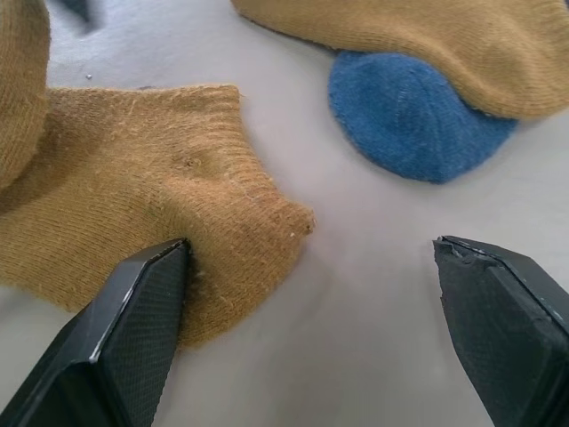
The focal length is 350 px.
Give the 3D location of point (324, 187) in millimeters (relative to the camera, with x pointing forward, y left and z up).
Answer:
(122, -15, 9)

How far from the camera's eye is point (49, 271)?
9.6cm

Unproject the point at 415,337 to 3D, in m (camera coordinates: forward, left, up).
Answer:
(0.095, -0.036, -0.034)

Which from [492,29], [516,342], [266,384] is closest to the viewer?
[516,342]

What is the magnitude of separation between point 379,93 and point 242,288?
83mm

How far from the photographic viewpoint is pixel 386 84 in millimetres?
122

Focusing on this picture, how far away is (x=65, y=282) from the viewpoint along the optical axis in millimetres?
95

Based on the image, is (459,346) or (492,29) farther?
(492,29)

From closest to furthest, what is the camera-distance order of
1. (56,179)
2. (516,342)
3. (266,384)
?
(516,342)
(266,384)
(56,179)

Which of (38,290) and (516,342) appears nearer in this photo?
(516,342)

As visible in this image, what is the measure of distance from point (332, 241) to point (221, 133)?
0.05 meters

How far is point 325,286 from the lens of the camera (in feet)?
0.34

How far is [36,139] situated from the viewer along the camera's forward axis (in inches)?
4.24

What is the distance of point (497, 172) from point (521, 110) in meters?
0.02

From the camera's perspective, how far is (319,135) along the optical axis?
0.443 feet

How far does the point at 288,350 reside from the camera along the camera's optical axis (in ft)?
0.30

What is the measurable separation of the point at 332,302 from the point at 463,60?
10.5 centimetres

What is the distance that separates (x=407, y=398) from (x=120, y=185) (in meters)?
0.10

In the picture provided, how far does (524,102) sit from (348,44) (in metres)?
0.07

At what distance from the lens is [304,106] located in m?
0.14

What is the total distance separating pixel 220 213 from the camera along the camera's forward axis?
9.4cm

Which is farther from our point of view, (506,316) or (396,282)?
(396,282)

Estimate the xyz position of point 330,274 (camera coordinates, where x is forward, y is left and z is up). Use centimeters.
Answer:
(10.5, -1.5, -1.8)
